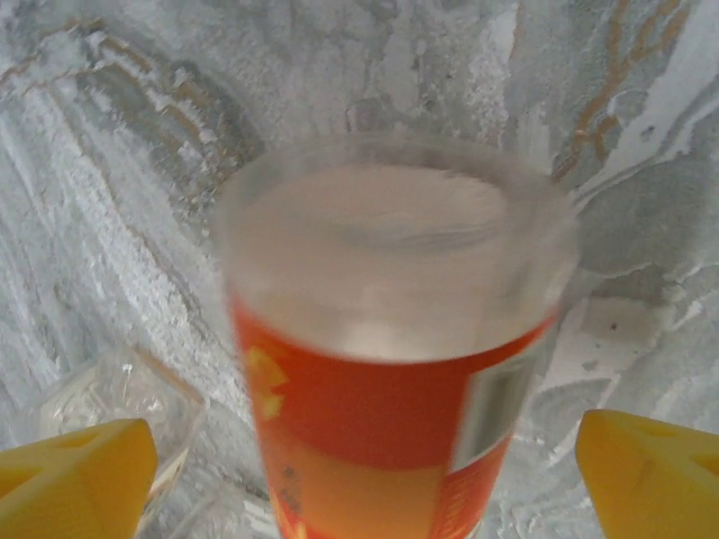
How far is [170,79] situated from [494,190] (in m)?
0.097

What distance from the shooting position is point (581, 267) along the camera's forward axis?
3.92 inches

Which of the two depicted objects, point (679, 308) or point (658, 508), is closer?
point (658, 508)

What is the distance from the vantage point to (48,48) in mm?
141

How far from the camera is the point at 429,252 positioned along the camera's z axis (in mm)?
103

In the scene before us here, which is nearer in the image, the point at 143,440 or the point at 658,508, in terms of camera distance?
the point at 658,508

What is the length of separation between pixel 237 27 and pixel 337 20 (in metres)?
0.028

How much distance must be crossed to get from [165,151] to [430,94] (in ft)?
0.291

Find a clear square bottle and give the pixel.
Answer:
(112,404)

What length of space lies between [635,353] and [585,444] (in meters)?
0.028

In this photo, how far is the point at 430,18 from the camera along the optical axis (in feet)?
0.294

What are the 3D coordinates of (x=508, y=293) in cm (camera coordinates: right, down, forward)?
(3.5, 0.6, 10.3)

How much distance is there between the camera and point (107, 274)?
0.619 feet

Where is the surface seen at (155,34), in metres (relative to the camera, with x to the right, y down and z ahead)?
(-0.057, -0.066, 0.121)

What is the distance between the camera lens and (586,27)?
7.9cm

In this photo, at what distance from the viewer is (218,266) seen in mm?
154

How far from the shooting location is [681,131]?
0.080m

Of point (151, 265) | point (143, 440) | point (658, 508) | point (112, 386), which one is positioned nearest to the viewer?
point (658, 508)
